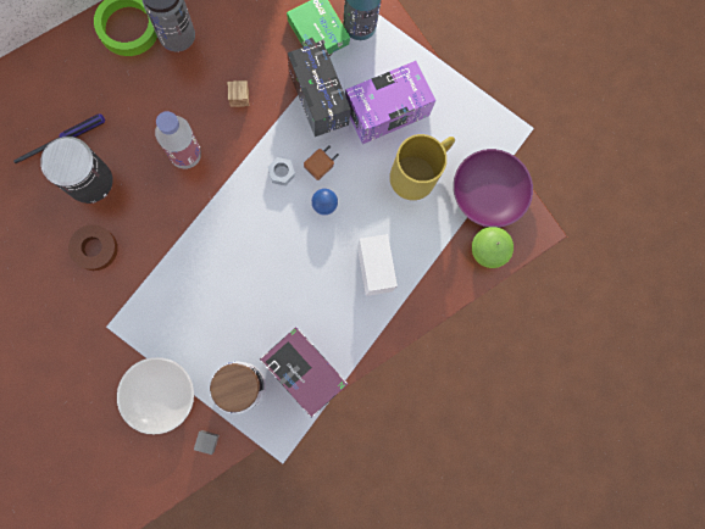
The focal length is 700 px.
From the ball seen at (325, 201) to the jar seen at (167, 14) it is 14.3 in.
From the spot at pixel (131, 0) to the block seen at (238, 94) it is 9.5 in.
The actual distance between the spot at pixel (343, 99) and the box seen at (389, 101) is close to 2.9 in.
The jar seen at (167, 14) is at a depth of 41.2 in.
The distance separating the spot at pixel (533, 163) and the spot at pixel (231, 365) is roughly 57.7 in.
